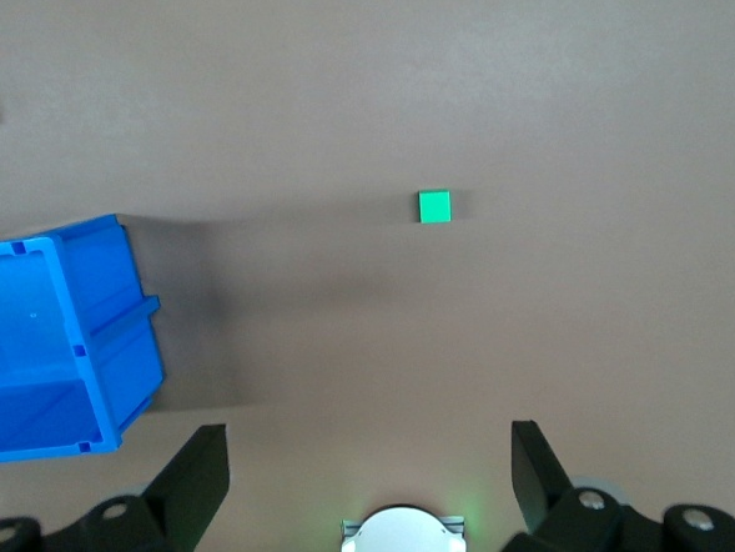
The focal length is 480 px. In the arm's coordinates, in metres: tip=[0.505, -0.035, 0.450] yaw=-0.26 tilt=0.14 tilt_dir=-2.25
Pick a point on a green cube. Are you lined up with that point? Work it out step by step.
Green cube: at (432, 206)
Going straight down, the gripper lands at: (411, 212)
Offset right in the image ≈ 0.026 m
Offset up in the image ≈ 0.012 m
Image right, in the arm's axes = (cos(yaw), sin(yaw)) = (cos(-0.26), sin(-0.26)) = (0.966, -0.257)
Image up, in the arm's axes = (-sin(yaw), cos(yaw)) = (0.257, 0.966)
Move = offset right × image right + offset up × image up = 0.026 × (0.966, -0.257) + 0.012 × (0.257, 0.966) = (0.028, 0.005) m
New position = tip + move = (0.505, -0.035) + (0.028, 0.005) = (0.533, -0.030) m
Distance to move = √(0.028² + 0.005²) = 0.028 m
Lined up (within 0.02 m)? 0.028 ≥ 0.02, so no
